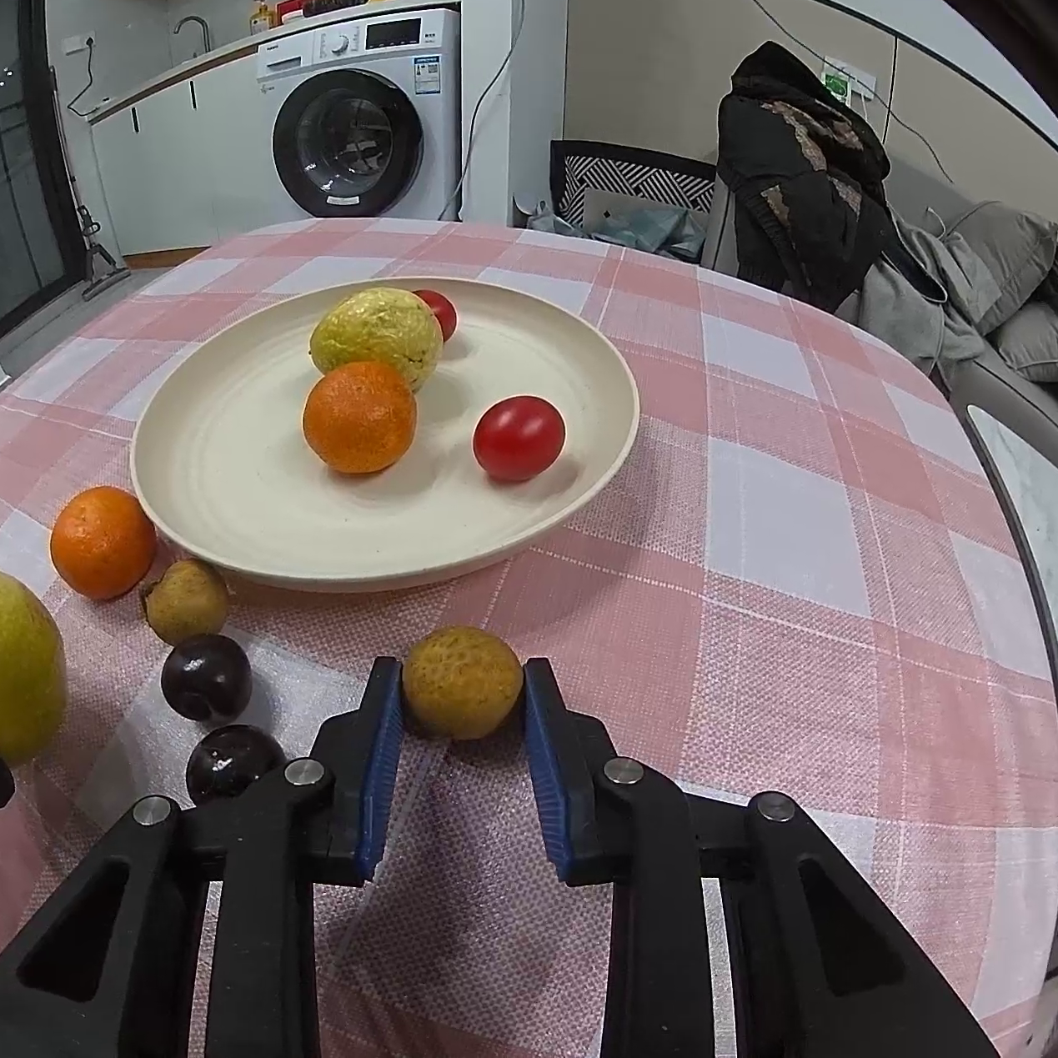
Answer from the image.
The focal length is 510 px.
[request] What's the cherry tomato at [521, 434]'s width in metres? Just the number.
[reply] 0.031
[request] Hey, how wide's the small round brown-green fruit at [461, 675] in metres? Just the number.
[reply] 0.026
[request] Need depth of the washer from the camera. Measure in metres. Just the number.
[reply] 0.948
[request] I'd like to know which is nearer the camera: the small round brown-green fruit at [461, 675] or the cream plate.
[reply] small round brown-green fruit
